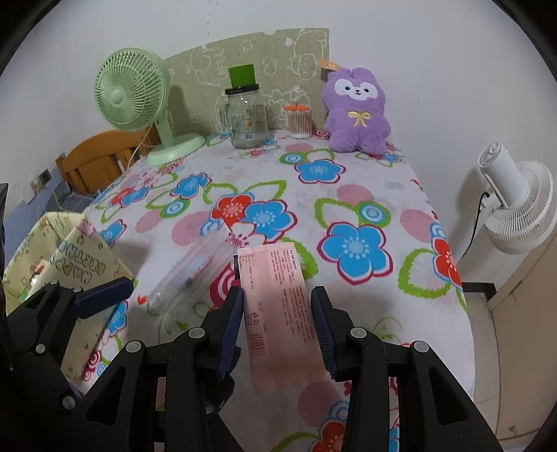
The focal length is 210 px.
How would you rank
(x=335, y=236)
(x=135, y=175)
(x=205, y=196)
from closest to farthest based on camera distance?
(x=335, y=236), (x=205, y=196), (x=135, y=175)

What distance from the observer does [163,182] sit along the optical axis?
374 mm

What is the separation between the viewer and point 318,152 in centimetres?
38.9

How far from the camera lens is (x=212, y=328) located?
8.1cm

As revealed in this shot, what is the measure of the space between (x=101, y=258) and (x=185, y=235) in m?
0.11

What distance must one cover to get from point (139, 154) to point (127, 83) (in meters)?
0.46

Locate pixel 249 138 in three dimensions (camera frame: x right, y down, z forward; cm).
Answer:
(-5.8, -20.8, 41.2)

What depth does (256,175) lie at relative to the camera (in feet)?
1.12

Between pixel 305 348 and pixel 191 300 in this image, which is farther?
pixel 191 300

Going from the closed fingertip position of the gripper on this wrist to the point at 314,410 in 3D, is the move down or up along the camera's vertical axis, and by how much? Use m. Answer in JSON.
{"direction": "down", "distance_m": 0.083}

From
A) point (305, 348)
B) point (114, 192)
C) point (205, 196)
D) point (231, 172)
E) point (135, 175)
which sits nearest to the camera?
point (305, 348)

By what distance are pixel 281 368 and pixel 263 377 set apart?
0.01 meters

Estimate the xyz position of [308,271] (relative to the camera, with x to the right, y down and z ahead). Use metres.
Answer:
(0.030, 0.031, 0.198)

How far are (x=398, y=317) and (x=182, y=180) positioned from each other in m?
0.39

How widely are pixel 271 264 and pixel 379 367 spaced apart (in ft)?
0.30

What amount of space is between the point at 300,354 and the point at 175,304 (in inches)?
5.08

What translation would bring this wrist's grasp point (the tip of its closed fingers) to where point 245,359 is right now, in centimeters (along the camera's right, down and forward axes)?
(-2.5, 5.5, 1.3)

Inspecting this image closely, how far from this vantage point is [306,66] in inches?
15.19

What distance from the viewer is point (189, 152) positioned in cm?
46.8

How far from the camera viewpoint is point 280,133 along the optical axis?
491 mm

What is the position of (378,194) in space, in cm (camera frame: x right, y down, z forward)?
(14.4, -6.1, 27.5)

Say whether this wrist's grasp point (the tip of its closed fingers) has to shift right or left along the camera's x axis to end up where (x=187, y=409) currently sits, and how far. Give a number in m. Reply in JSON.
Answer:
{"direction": "left", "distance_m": 0.026}

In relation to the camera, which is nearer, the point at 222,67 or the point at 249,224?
the point at 249,224

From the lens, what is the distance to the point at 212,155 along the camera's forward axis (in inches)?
17.15

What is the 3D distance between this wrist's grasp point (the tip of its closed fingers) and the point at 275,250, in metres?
0.03

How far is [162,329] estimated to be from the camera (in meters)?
0.16

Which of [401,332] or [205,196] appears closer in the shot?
[401,332]
